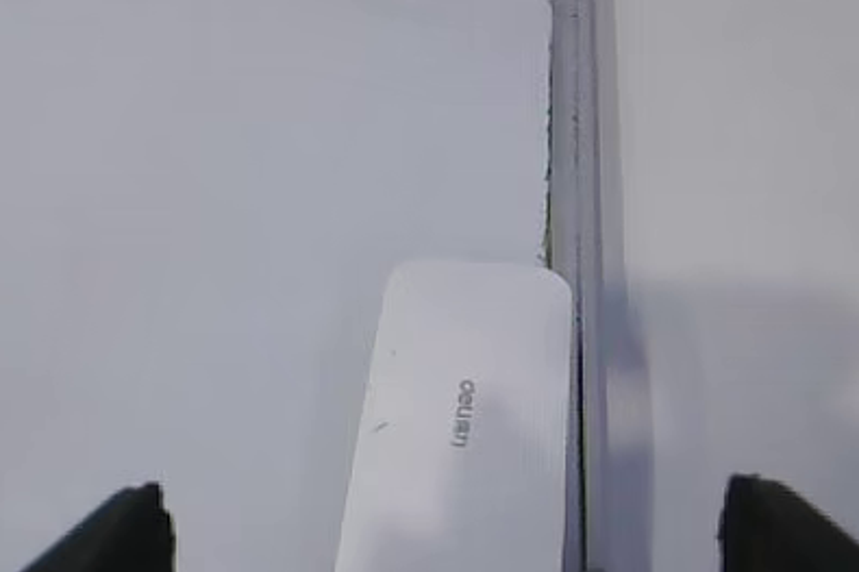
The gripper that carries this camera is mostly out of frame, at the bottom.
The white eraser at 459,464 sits 0.183 m from the gripper's fingertips.
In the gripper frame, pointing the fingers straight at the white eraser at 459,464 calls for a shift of 0.008 m to the right and 0.088 m down.
